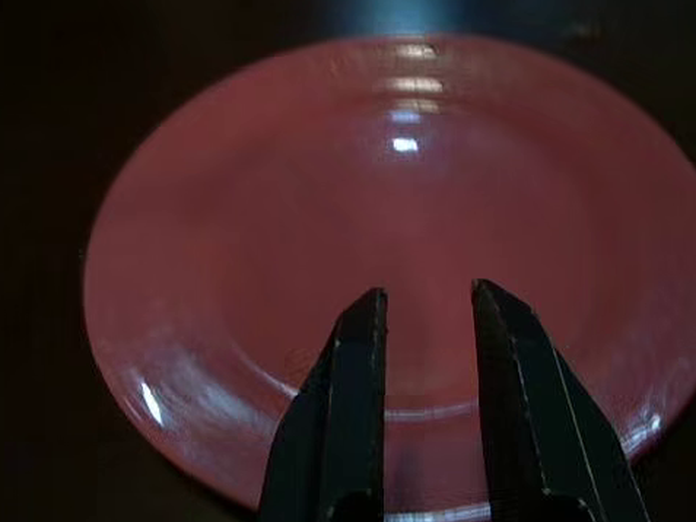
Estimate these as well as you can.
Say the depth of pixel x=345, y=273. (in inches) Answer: Approx. 8.2 in.
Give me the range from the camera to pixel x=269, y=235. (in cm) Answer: Approx. 22.0 cm.
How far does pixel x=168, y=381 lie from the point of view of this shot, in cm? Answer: Approx. 17.4 cm.
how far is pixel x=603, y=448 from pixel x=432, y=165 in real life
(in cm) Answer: Approx. 17.5 cm.
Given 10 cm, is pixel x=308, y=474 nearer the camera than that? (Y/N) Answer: Y.
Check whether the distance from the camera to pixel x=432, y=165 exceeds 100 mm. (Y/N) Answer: Y.
